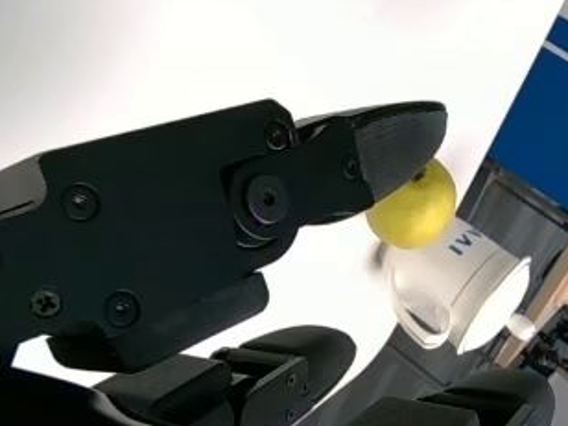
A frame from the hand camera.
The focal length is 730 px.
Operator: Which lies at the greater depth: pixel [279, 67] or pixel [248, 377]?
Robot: Pixel [279, 67].
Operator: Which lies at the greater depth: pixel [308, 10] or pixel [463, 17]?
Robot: Pixel [463, 17].
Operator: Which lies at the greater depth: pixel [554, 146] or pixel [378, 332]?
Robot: Pixel [554, 146].
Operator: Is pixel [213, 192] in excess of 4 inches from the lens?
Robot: Nope.
